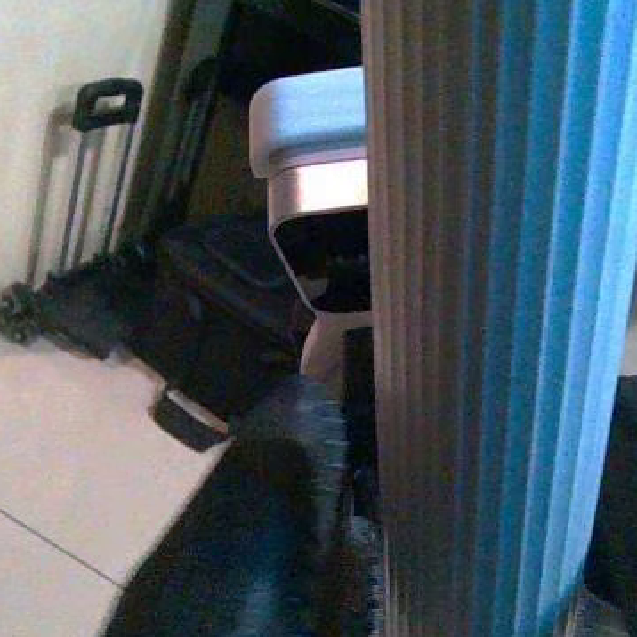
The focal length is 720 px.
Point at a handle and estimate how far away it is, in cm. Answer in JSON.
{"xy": [120, 88], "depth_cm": 107.3}
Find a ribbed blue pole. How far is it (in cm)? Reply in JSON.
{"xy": [518, 43], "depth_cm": 5.1}
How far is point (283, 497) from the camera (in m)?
0.075
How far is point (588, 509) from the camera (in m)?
0.072
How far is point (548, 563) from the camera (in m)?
0.071
